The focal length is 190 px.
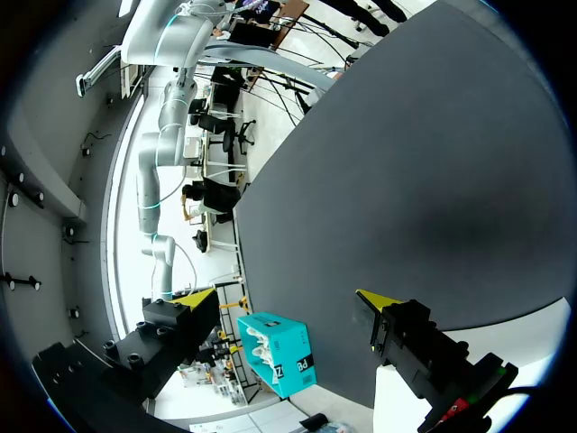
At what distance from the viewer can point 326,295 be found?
52.6cm

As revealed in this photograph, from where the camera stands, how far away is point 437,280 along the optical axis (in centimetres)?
25.7

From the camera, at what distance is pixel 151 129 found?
314.8 cm

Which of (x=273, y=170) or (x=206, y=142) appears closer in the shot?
(x=273, y=170)

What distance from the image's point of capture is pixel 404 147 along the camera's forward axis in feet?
1.020

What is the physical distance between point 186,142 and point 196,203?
1.826 meters

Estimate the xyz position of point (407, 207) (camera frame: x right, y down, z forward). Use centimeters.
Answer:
(23.6, -2.6, 32.0)

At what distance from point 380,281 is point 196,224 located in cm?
330.6

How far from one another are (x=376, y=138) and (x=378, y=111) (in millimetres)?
69

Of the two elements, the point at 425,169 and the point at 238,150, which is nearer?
the point at 425,169

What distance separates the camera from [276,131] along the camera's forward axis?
7.640 feet

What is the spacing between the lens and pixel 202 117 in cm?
267.8

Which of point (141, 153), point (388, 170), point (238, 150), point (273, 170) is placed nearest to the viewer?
point (388, 170)

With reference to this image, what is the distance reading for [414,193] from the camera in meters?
0.304

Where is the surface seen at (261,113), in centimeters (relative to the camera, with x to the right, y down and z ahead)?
(-40.1, -175.4, 272.5)

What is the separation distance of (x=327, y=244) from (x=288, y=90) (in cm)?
234.7

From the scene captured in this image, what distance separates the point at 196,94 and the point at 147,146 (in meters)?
0.385

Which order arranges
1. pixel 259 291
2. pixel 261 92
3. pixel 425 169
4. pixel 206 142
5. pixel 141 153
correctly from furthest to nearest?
1. pixel 206 142
2. pixel 261 92
3. pixel 259 291
4. pixel 141 153
5. pixel 425 169

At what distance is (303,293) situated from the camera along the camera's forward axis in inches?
24.78

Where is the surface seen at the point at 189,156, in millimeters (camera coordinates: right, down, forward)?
(-2019, -1350, 3447)

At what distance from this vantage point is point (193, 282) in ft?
9.539

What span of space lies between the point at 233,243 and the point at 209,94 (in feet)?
12.163

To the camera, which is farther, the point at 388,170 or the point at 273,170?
the point at 273,170
